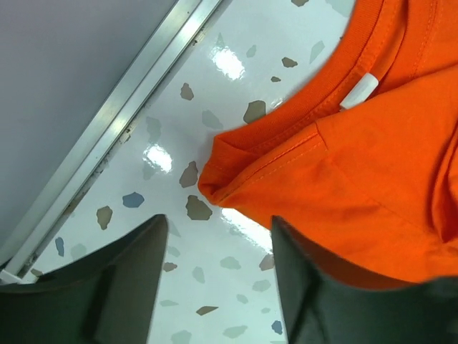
1. So is the orange cloth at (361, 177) left of the fingers, or right of them?
Options: left | right
right
2. distance camera the orange cloth
Options: 32.1 centimeters | 7.9 centimeters | 20.1 centimeters | 12.6 centimeters
20.1 centimeters
